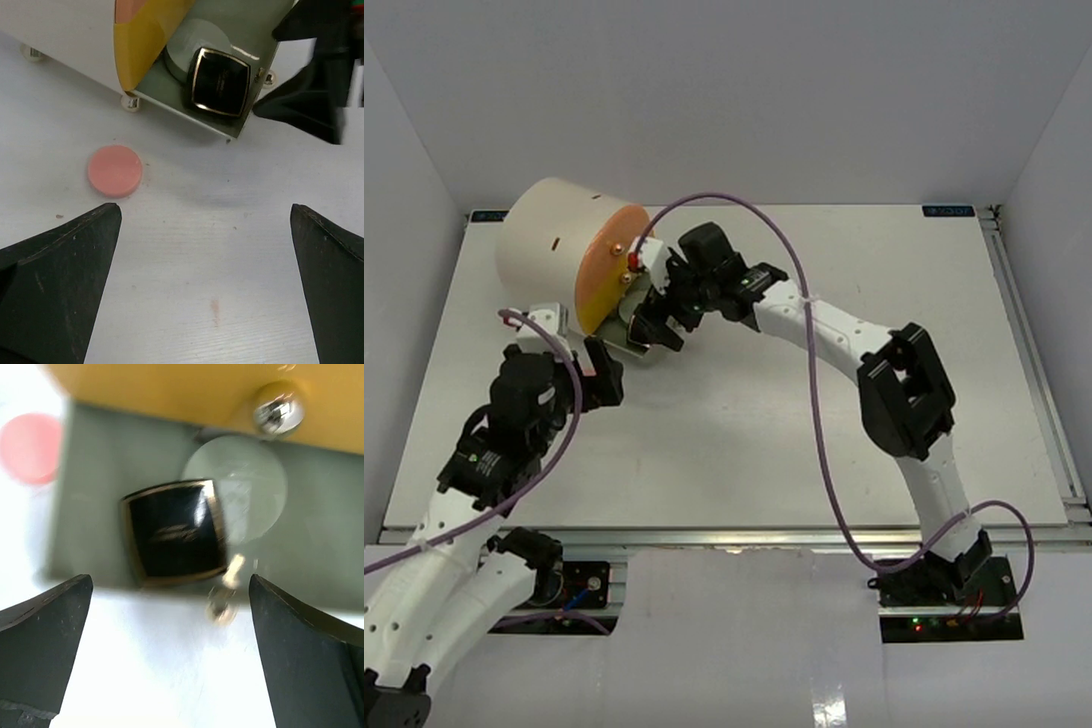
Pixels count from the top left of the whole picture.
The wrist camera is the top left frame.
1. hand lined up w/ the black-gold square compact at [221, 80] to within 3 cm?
Nope
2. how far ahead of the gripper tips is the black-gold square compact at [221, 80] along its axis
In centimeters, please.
20.6
